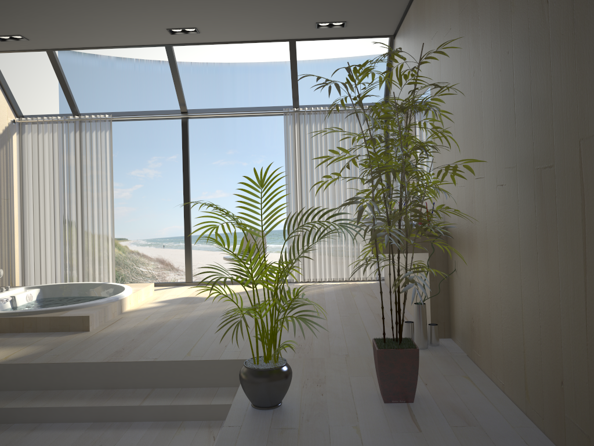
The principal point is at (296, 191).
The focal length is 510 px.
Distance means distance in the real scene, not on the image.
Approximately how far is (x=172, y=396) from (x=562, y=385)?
2170 mm

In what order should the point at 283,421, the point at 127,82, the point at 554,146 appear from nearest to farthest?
the point at 554,146 → the point at 283,421 → the point at 127,82

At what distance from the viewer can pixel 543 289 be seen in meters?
2.09

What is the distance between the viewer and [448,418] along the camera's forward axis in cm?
228

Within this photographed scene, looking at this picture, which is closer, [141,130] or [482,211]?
[482,211]

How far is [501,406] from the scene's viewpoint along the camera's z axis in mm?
2398

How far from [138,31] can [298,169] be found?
92.0 inches

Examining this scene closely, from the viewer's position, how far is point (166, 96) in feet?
53.0

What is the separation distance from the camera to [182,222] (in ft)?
53.1

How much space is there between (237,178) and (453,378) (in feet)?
46.2

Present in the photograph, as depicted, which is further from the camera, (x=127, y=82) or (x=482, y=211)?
(x=127, y=82)

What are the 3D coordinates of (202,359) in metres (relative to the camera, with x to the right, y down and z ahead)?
(-0.60, 1.06, 3.27)

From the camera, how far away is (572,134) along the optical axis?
1.82m

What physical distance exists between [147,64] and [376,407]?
15.3m

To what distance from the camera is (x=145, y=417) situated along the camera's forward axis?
9.77 feet

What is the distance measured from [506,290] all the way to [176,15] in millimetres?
3796

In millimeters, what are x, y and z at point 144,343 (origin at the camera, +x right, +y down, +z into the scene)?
(-1097, 1085, 3686)

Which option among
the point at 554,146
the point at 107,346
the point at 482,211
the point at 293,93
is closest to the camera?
the point at 554,146

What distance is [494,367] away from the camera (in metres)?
2.70

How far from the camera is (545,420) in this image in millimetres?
2107

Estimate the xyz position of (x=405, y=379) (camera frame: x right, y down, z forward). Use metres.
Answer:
(0.52, 0.89, 2.45)

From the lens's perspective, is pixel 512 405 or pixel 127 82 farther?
pixel 127 82

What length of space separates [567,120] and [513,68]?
1.87 ft
